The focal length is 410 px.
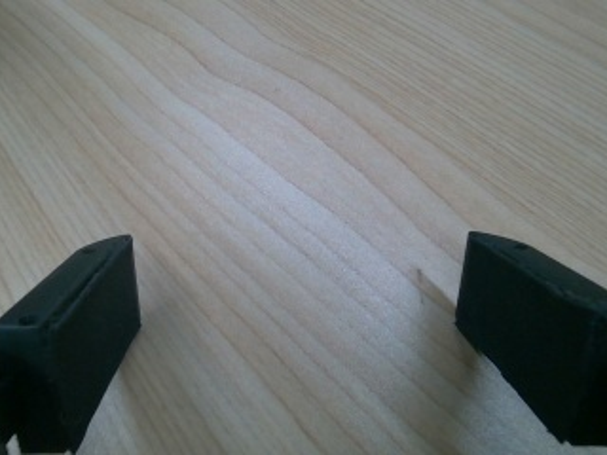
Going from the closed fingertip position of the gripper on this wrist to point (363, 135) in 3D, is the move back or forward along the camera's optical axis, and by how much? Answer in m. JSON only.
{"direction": "forward", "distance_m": 0.020}

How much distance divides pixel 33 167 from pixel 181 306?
6.4 centimetres

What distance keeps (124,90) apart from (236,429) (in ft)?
0.364

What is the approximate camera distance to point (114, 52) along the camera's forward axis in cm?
14.2

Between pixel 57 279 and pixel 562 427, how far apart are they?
0.084 meters

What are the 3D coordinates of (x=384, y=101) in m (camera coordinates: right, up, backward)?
(0.026, 0.042, -0.141)

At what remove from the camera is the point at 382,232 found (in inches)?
4.56

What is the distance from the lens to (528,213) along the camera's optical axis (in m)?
0.123

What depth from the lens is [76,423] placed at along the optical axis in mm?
61

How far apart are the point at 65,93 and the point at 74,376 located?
0.107m

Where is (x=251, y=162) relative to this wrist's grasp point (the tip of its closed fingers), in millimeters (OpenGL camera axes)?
(-14, 26, -11)

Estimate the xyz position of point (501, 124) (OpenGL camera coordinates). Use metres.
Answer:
(0.064, 0.034, -0.140)

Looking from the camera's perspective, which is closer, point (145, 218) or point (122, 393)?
point (122, 393)

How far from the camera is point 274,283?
0.346ft

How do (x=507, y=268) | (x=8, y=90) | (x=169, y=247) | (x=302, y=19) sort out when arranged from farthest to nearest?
(x=302, y=19)
(x=8, y=90)
(x=169, y=247)
(x=507, y=268)

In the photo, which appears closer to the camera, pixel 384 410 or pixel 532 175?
pixel 384 410

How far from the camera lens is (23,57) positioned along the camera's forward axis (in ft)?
0.451

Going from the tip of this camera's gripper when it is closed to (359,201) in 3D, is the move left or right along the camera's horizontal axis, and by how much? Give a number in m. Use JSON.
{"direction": "right", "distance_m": 0.018}

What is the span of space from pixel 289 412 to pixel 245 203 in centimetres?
5.5

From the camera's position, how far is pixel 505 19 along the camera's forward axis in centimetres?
16.8

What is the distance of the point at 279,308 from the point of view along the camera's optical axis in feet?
0.336

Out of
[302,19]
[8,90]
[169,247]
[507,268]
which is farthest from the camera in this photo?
[302,19]

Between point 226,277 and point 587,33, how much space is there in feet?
0.548

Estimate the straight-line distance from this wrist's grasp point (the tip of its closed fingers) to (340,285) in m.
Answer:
0.015

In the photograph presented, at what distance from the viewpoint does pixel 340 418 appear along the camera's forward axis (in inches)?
3.62

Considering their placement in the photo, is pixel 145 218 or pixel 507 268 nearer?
pixel 507 268

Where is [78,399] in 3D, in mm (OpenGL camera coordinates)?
(-35, -27, -61)
